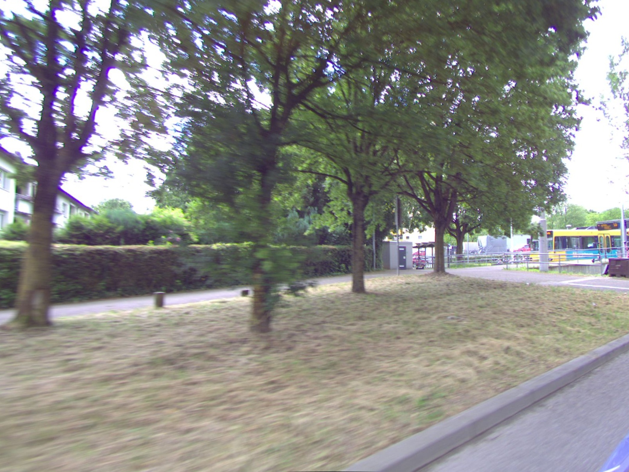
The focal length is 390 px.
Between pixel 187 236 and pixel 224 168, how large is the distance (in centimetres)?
141

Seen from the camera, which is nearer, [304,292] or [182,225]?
[182,225]

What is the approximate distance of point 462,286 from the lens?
1069 centimetres

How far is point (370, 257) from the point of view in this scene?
22.0m

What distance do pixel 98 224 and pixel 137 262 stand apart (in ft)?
7.99

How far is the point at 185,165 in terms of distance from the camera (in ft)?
13.8

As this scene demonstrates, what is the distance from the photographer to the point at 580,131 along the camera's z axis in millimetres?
14023

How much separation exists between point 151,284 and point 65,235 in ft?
10.3

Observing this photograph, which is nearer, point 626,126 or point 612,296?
point 612,296

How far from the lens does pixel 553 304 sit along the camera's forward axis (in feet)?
25.1

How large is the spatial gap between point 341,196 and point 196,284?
5.89 m

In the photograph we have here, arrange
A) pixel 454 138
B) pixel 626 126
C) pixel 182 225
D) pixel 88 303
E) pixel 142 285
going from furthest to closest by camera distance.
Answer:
1. pixel 626 126
2. pixel 142 285
3. pixel 88 303
4. pixel 182 225
5. pixel 454 138

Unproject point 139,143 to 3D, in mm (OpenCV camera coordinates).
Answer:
(-3860, -1962, 8803)

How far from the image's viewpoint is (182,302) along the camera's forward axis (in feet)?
32.0

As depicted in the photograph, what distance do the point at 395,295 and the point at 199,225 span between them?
5381 millimetres

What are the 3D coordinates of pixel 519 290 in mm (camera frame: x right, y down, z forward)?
(5262, 1344, 9751)

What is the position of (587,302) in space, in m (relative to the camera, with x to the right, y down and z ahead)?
(5.67, 1.34, 7.86)

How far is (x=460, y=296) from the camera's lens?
876 centimetres

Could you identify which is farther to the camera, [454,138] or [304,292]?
[304,292]

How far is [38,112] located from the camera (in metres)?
6.50

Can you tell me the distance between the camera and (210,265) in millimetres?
5198

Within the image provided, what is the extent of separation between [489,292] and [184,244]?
752 centimetres

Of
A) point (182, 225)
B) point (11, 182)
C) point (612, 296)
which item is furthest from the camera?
point (11, 182)
